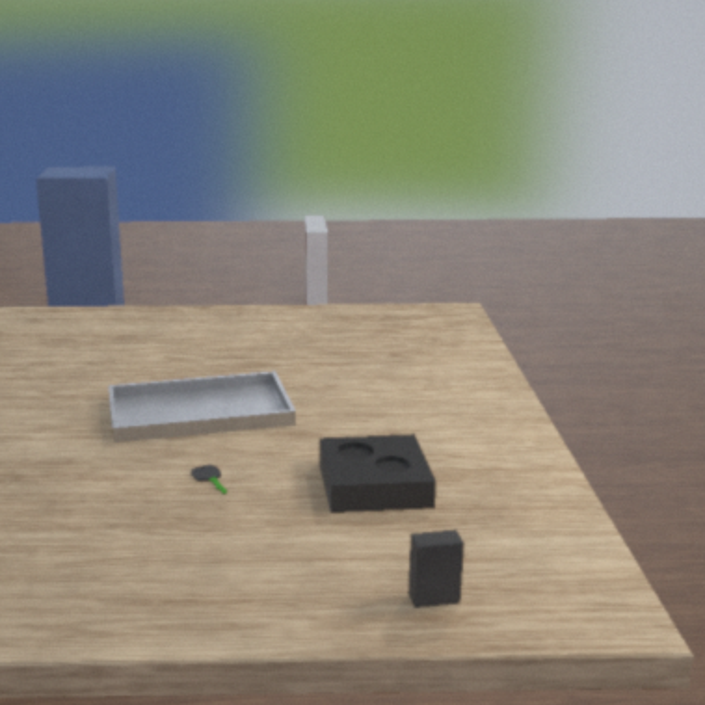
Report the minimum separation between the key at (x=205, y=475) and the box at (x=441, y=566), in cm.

21 cm

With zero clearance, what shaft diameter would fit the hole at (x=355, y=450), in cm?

3 cm

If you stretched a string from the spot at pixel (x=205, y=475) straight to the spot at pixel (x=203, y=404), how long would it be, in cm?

15 cm

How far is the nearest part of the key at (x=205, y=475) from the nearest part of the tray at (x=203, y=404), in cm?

7 cm

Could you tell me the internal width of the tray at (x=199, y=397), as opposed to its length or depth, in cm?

10 cm

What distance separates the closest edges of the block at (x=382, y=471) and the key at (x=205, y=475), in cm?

9 cm

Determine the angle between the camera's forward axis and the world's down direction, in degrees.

69°

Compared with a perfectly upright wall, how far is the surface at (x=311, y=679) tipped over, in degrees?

0°

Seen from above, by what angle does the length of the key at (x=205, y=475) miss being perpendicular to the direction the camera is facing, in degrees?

59°

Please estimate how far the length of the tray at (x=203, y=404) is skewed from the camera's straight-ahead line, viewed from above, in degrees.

74°

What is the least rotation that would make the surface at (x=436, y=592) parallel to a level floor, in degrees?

90°

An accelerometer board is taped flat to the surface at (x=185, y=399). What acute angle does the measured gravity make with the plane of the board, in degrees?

88°

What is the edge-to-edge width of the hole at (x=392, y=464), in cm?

3 cm

